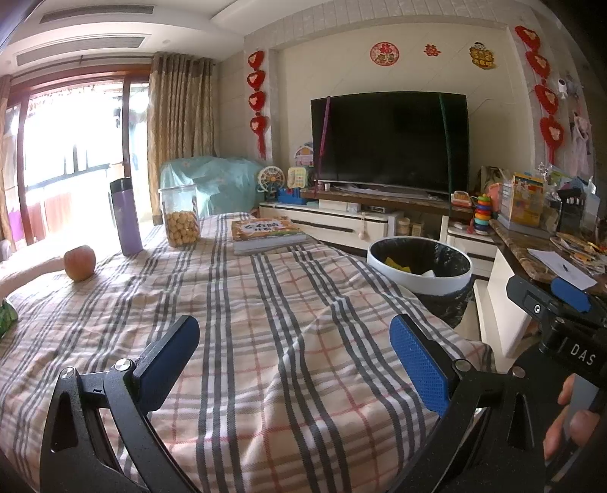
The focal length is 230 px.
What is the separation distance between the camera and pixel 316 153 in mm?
1800

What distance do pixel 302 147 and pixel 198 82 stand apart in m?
1.719

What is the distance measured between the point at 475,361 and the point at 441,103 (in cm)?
160.7

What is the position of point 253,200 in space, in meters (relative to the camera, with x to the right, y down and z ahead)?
(-0.350, -0.455, 2.102)

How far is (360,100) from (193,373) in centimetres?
184.3

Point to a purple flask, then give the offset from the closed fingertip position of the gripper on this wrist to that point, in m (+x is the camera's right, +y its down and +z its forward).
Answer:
[126, 216], offset (-0.417, -0.119, 0.349)

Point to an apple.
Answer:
[79, 262]

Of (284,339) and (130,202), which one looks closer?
(284,339)

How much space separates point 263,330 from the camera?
0.859 feet

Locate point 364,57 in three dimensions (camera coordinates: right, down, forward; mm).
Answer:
(615, -1629, 1408)

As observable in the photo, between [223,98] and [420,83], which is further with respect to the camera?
[223,98]

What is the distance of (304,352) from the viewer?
0.732ft

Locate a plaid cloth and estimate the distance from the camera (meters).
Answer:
(266, 341), 0.245 meters

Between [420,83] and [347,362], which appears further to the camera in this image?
[420,83]

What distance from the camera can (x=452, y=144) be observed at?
1134 millimetres

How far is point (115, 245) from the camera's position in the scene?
0.581m

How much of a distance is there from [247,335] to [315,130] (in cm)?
183.9

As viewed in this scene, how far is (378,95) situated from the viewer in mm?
1325

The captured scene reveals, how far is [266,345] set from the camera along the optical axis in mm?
240

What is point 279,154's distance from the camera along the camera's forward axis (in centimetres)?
226.2
